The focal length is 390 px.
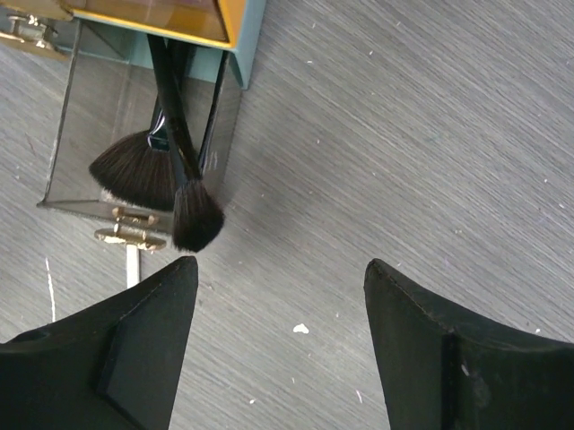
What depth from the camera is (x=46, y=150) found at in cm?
26.2

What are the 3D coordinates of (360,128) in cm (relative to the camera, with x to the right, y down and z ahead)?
(5.1, -5.9, 26.8)

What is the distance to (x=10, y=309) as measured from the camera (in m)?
0.266

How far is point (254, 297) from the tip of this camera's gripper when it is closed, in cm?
12.8

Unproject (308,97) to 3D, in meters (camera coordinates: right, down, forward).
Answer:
(0.014, -0.080, 0.266)

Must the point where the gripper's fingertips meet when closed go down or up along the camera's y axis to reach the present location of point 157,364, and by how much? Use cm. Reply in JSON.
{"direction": "down", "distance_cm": 2.0}

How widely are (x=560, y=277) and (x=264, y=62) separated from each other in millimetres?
259

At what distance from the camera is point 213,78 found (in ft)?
0.843

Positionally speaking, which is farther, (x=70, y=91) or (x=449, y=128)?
(x=449, y=128)

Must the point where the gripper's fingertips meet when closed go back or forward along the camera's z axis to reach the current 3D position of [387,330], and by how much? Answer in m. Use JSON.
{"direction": "back", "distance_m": 0.032}

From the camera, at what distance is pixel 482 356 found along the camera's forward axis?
0.202ft

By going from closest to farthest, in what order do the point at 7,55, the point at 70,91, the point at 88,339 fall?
1. the point at 88,339
2. the point at 70,91
3. the point at 7,55

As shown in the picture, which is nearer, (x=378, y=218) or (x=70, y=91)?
(x=70, y=91)

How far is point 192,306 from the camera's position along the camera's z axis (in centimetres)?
14.4

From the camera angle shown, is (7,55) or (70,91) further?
(7,55)

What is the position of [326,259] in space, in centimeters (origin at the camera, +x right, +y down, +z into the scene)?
(2.8, 3.1, 27.0)

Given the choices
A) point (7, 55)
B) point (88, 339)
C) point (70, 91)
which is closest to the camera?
point (88, 339)

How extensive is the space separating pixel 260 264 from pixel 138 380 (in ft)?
0.586

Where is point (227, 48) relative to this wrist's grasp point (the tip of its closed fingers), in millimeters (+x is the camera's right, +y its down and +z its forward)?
(-26, -101, 40)

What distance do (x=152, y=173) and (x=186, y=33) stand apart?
0.089 meters

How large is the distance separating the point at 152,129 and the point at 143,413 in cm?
18.7

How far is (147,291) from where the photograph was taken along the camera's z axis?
4.15 inches

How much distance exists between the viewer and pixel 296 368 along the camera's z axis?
0.273 metres

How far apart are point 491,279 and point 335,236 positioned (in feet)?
0.378

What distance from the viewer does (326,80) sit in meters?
0.266

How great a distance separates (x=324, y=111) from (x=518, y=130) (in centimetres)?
13.7

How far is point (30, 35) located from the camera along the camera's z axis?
0.211 metres
